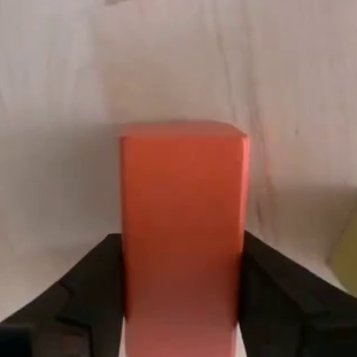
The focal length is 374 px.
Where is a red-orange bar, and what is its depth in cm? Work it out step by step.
Pixel: (181, 235)
Edge pixels: (123, 242), (242, 242)
Apparent span = 242 - 123 = 119 px
Physical span ≈ 2.8 cm
Distance from the camera = focal length × physical span / apparent span = 374 × 2.8 / 119 = 8.8 cm
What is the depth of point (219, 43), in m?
0.108
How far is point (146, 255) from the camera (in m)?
0.089
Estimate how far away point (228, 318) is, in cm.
9.0
